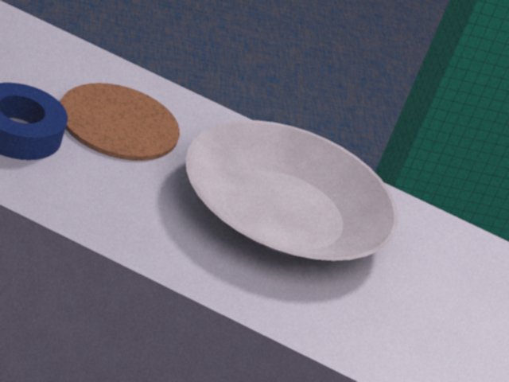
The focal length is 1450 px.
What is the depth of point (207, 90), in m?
3.186
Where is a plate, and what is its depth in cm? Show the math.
Pixel: (292, 190)
Endpoints: (188, 148), (394, 234)
Size in pixels = sqrt((394 - 188)**2 + (234 - 148)**2) = 223 px
True size ~ 15.2 cm
Distance = focal length * true size / size in pixels = 1450 * 15.2 / 223 = 98.8 cm
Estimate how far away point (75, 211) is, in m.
0.942
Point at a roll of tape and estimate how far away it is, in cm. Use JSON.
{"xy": [38, 118], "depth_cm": 99.8}
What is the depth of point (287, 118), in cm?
319.2
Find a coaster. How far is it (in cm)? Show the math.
Pixel: (120, 122)
Endpoints: (61, 102), (178, 141)
Size in pixels = sqrt((178 - 61)**2 + (141 - 102)**2) = 123 px
True size ~ 8.7 cm
Distance = focal length * true size / size in pixels = 1450 * 8.7 / 123 = 102.6 cm
